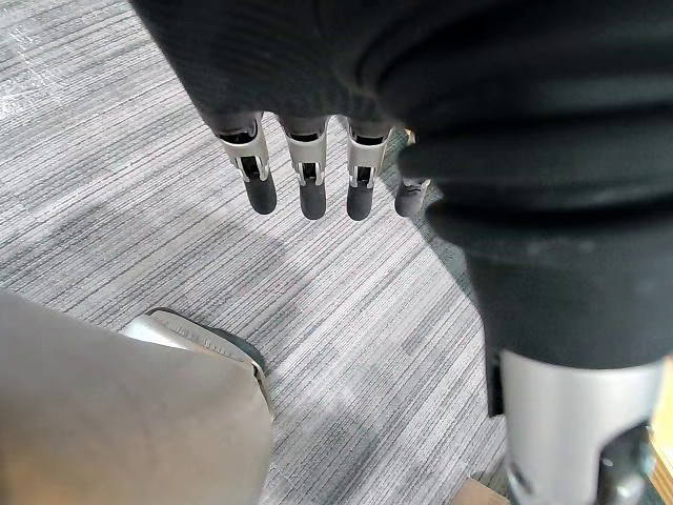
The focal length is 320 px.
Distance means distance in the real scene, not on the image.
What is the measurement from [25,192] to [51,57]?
8.24 inches

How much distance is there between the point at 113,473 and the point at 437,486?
0.577 metres

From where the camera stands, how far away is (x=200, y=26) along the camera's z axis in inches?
2.57

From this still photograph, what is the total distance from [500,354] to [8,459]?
14.5cm

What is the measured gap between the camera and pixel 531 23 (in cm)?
4.5

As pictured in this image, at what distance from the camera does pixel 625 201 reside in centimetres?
5.0

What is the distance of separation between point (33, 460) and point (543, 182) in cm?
16.0

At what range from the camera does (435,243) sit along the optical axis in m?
0.633

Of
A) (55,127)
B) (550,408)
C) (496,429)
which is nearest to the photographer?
(550,408)

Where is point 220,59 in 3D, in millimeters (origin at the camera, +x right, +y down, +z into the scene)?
(-29, -46, 73)

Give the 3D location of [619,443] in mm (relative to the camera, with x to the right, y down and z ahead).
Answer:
(57, 38, 67)

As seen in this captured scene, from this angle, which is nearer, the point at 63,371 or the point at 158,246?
the point at 63,371

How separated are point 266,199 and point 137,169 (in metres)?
0.416

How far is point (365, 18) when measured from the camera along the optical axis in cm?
5.3

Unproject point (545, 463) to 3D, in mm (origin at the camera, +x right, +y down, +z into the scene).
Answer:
(45, 46, 73)

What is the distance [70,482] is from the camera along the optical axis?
108mm

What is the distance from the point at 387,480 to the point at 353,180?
0.537m

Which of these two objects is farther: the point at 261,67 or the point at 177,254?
the point at 177,254

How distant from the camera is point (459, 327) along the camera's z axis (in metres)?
0.620

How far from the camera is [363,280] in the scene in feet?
1.859

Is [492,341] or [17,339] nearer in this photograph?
[492,341]

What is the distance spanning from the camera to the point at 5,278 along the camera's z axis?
40.3 centimetres

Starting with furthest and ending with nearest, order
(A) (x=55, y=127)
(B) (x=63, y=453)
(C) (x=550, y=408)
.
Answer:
(A) (x=55, y=127)
(B) (x=63, y=453)
(C) (x=550, y=408)
